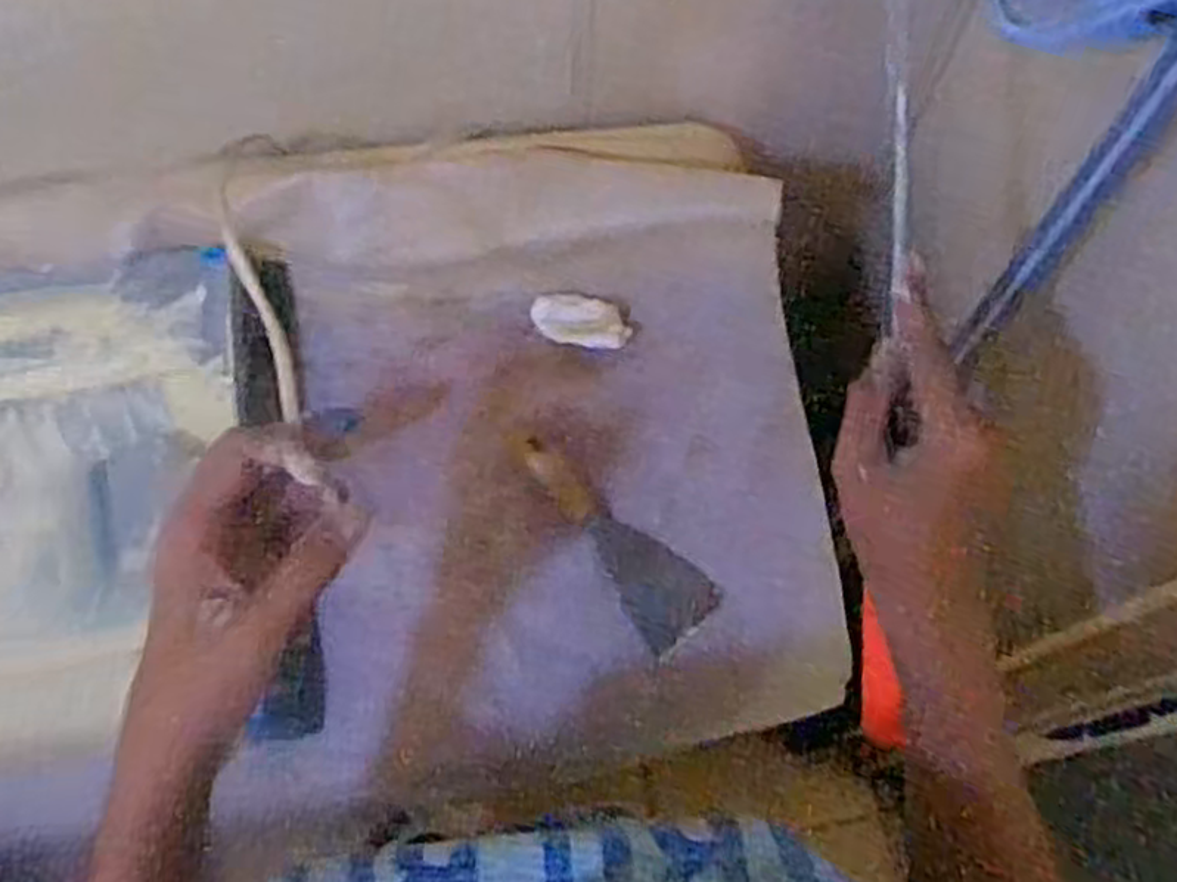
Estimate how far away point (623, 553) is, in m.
0.66
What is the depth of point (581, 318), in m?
0.68
